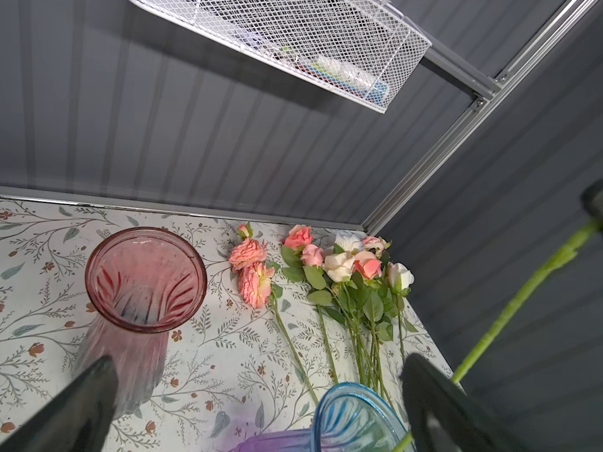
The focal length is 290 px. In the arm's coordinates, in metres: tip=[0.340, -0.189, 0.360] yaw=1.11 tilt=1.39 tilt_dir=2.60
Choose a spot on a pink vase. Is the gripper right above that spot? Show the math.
Pink vase: at (145, 276)
Where the gripper would land: below the image
Gap right in the image ≈ -0.048 m
Gap up in the image ≈ 0.141 m
Image right, in the arm's axes = (cos(yaw), sin(yaw)) = (cos(1.11), sin(1.11)) = (0.445, 0.896)
Image up, in the arm's axes = (-sin(yaw), cos(yaw)) = (-0.896, 0.445)
Move = gap right × image right + gap up × image up = -0.048 × (0.445, 0.896) + 0.141 × (-0.896, 0.445) = (-0.148, 0.020) m
Goal = tip + move = (0.340, -0.189) + (-0.148, 0.020) = (0.192, -0.169) m
Length of the move = √((-0.148)² + 0.020²) = 0.149 m
Lined up (within 0.02 m)? 0.149 ≥ 0.02, so no
